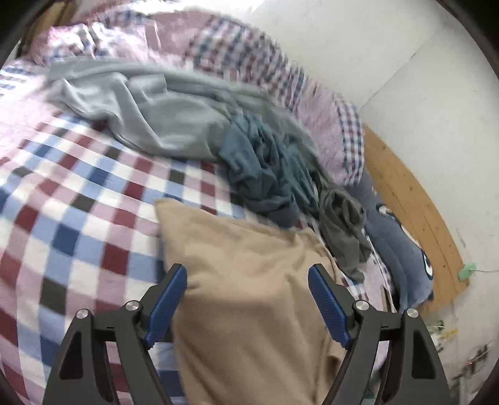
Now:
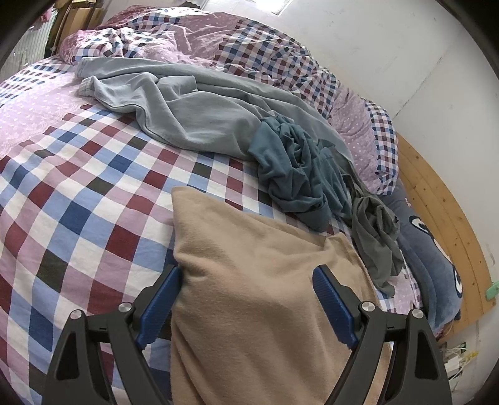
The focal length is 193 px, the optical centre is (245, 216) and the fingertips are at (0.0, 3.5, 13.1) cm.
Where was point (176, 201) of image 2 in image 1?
[160, 215]
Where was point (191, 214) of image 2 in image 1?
[176, 226]
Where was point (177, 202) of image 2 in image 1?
[162, 215]
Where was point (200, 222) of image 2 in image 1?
[185, 233]
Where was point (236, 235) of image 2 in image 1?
[218, 242]
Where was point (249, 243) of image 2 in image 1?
[230, 247]
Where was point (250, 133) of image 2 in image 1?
[221, 136]
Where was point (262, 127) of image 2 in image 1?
[232, 130]
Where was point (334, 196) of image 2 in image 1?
[302, 193]
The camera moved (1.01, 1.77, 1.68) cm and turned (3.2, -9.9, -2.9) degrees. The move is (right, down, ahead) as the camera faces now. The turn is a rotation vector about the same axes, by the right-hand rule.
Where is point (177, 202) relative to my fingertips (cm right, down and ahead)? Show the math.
In image 1: (162, 215)
Lens distortion: too large to triangulate
Depth by eye ≈ 14.6 cm
Right of the camera ≈ -5.4 cm
Down from the camera ≈ -1.1 cm
From the fingertips = (right, down, depth) - fingertips = (-5.4, -1.1, 14.6) - (0.0, 3.5, 13.1) = (-5.4, -4.6, 1.5) cm
Between the fingers? no
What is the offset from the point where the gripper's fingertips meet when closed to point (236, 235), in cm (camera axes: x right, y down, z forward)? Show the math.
In image 1: (218, 242)
Lens distortion: small
With the camera's turn undone = (218, 242) rotated by (-3.2, 9.9, 2.9) degrees = (250, 252)
Shift in y = 252 - 235 = 17 px
Pixels from centre = 252 - 216 = 36 px
Depth = (focal length · move down - pixels from centre · move ahead) / shift = (193 · 1.77 - 36 · 1.68) / 17 = (341.61 - 60.48) / 17 = 281.13 / 17 = 16.5 cm
Right of the camera = (x - centre x) · depth / focal length = (236 - 245) · 16.5 / 193 = -0.8 cm
Down from the camera = (y - centre y) · depth / focal length = (235 - 216) · 16.5 / 193 = 1.6 cm
From the fingertips = (right, down, depth) - fingertips = (-0.8, 1.6, 16.5) - (0.0, 3.5, 13.1) = (-0.8, -1.9, 3.4) cm
Between the fingers? no
